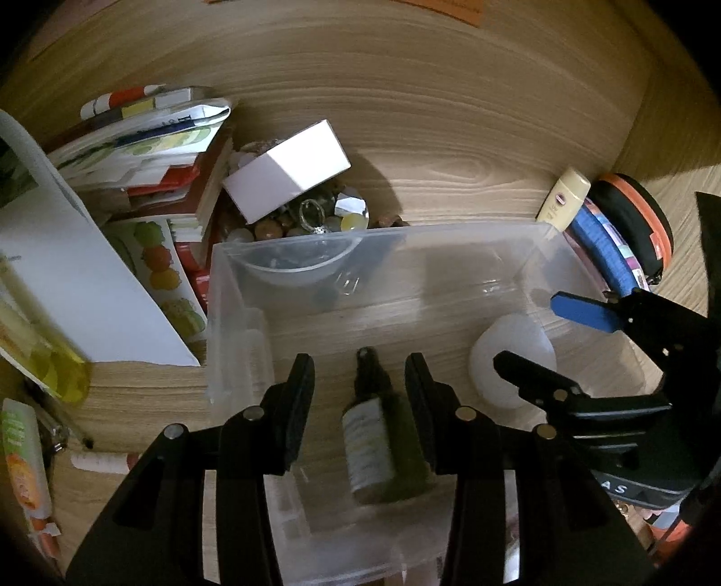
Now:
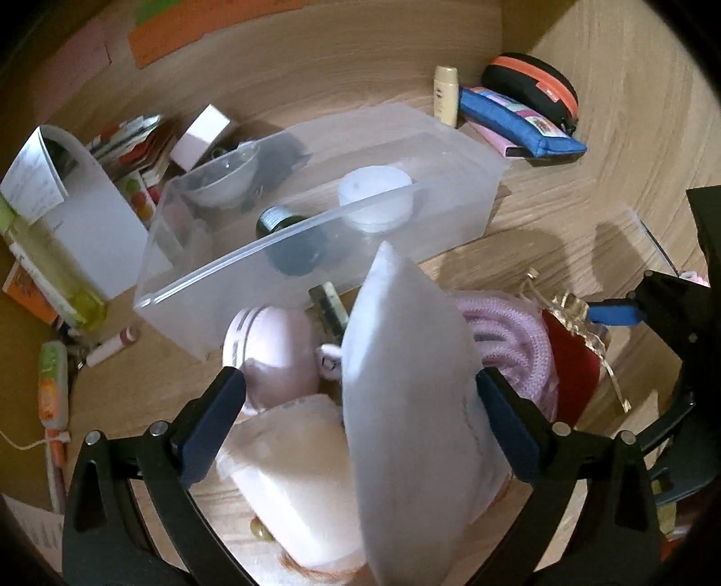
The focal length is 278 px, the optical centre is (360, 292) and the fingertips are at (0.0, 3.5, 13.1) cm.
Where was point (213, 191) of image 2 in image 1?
[289, 276]
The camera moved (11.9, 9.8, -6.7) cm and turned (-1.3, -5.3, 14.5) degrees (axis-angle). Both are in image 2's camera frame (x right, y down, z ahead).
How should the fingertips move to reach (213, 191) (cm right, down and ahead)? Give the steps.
Same point in image 1: (289, 276)
Lens distortion: too large to triangulate
Depth ~ 24.0 cm
Right of the camera ~ -14.9 cm
Down from the camera ~ -10.2 cm
From the fingertips = (right, down, depth) - fingertips = (-14.9, -10.2, 24.0) - (0.0, 3.5, 13.1) = (-14.9, -13.7, 10.9) cm
Would the fingertips close on that exact spot? no
